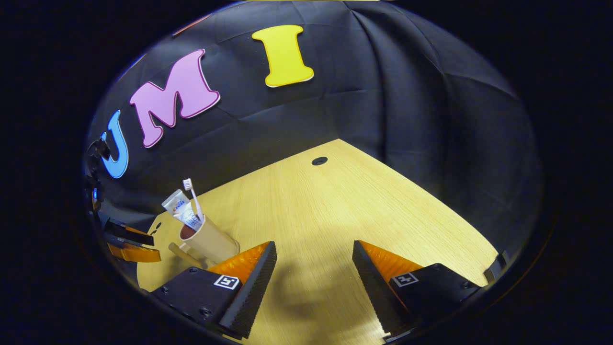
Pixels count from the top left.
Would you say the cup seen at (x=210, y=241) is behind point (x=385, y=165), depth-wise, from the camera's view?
nope
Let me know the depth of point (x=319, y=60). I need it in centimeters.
38.3
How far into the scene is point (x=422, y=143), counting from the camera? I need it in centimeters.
41.1
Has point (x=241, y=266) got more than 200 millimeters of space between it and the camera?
nope
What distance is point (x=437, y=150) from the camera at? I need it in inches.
14.9
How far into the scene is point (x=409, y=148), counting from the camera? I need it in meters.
0.455
